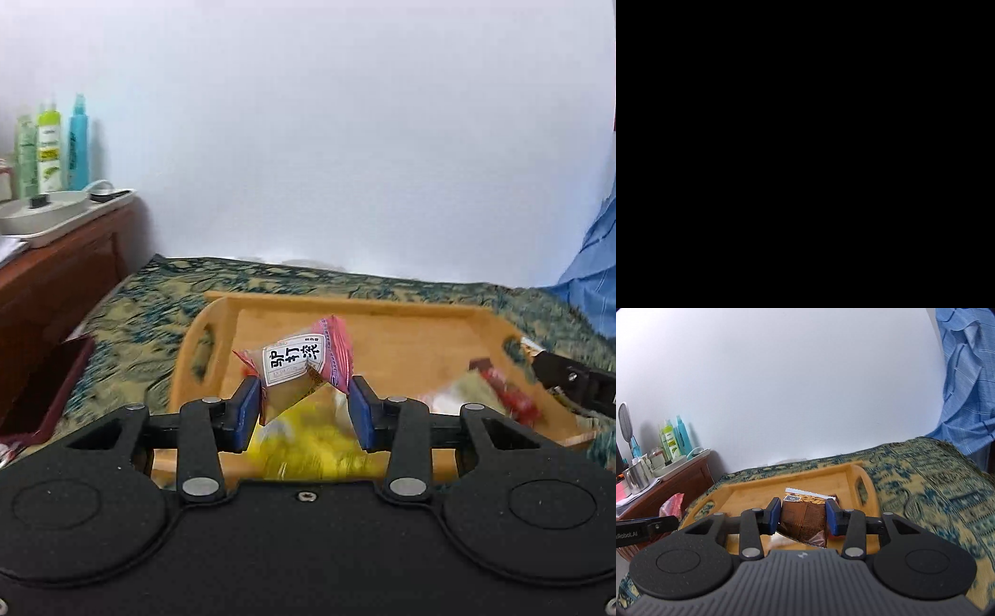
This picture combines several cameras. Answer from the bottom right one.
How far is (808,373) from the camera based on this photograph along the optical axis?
1.838 feet

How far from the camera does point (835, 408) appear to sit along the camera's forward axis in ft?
1.937

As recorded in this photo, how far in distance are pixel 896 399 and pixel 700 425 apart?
0.825 m

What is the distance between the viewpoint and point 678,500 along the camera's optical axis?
0.191 meters

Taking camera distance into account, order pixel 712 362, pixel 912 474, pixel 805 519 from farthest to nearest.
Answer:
pixel 712 362
pixel 912 474
pixel 805 519

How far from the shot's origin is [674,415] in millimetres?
711

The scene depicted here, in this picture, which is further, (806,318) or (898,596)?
(806,318)

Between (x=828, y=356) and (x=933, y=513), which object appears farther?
(x=828, y=356)

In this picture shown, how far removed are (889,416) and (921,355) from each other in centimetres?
28.3

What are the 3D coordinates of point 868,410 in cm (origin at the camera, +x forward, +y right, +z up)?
(57.2, 22.7, 17.0)

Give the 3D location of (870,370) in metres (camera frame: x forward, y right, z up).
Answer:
(0.520, 0.231, 0.303)

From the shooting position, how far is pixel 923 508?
22.0 cm

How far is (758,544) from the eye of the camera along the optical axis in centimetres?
6.1

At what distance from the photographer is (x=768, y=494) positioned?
397mm

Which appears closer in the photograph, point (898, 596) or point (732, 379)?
point (898, 596)

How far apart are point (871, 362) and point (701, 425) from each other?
74.7 centimetres

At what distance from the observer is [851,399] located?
571 millimetres

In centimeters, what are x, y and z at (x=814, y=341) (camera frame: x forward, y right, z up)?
(51.4, 3.8, 40.7)

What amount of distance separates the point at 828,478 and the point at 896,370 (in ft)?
1.505

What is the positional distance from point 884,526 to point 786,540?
0.580 feet

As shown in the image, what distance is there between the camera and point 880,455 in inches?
18.38

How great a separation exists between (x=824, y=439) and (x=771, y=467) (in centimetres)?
21.4

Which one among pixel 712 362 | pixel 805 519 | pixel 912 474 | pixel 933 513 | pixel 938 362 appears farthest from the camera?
pixel 712 362
